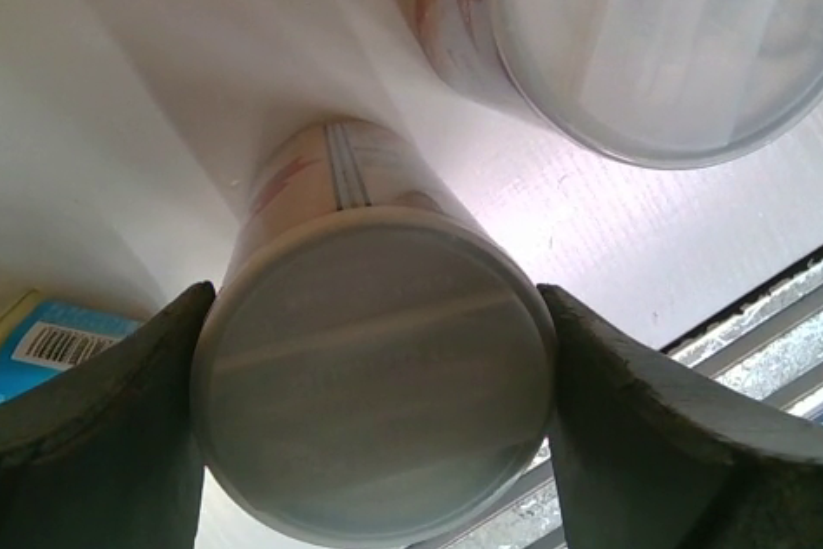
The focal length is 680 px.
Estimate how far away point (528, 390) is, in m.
0.12
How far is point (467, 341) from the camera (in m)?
0.12
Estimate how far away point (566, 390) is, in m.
0.12
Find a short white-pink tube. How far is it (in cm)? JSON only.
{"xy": [374, 384], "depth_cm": 11.7}
